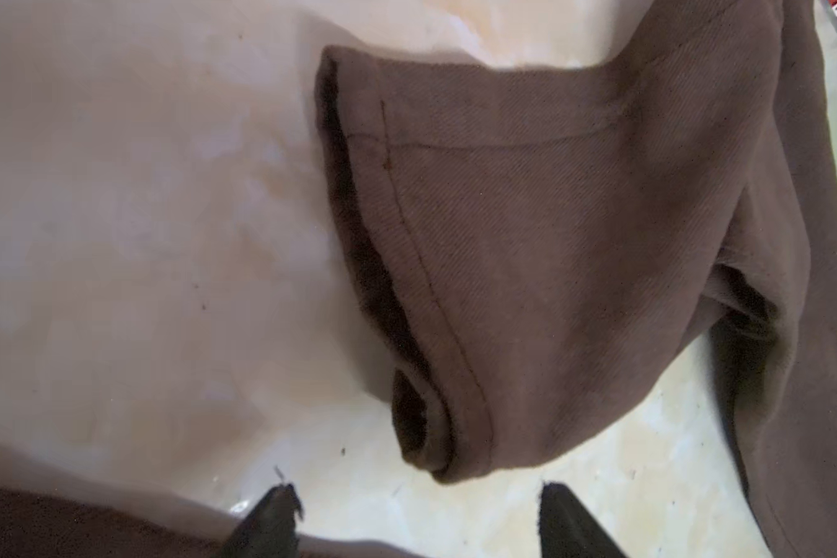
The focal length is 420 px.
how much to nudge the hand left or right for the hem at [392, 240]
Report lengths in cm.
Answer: left: 0.7 cm
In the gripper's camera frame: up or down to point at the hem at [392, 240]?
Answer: up
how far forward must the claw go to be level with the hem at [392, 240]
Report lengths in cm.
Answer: roughly 5.1 cm
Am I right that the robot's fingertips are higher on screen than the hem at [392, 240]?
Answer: no
